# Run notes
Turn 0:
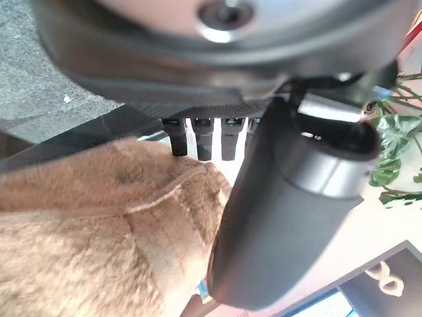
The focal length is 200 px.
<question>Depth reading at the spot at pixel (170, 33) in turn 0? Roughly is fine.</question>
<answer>About 5 cm.</answer>
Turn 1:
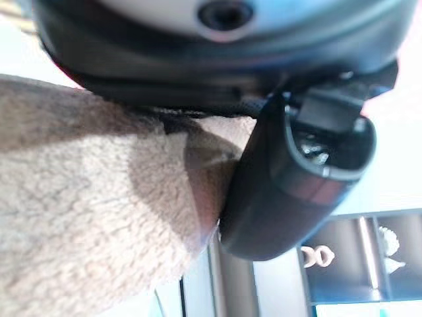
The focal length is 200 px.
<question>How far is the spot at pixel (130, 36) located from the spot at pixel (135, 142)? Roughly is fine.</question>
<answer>Straight line: 3 cm.</answer>
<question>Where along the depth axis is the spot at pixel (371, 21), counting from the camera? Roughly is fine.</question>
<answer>4 cm, roughly.</answer>
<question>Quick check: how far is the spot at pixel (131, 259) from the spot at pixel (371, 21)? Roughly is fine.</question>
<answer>Roughly 9 cm in a straight line.</answer>
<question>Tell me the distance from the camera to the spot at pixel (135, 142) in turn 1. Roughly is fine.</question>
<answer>Depth: 7 cm.</answer>
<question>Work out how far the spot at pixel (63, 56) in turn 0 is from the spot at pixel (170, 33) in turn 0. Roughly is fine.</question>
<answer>Roughly 3 cm in a straight line.</answer>
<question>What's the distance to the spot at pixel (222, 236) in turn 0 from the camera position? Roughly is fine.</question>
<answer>Around 8 cm.</answer>
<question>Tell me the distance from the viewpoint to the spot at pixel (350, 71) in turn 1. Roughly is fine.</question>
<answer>Somewhere near 5 cm.</answer>
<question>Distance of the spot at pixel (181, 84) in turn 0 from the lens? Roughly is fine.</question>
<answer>Its depth is about 6 cm.</answer>
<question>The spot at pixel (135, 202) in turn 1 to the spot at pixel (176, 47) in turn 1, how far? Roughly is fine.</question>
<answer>~4 cm</answer>
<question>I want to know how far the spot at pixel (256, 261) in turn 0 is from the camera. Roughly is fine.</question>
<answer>7 cm.</answer>
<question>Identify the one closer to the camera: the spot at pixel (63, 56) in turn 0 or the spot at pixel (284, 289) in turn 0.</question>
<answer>The closer one is the spot at pixel (63, 56) in turn 0.</answer>
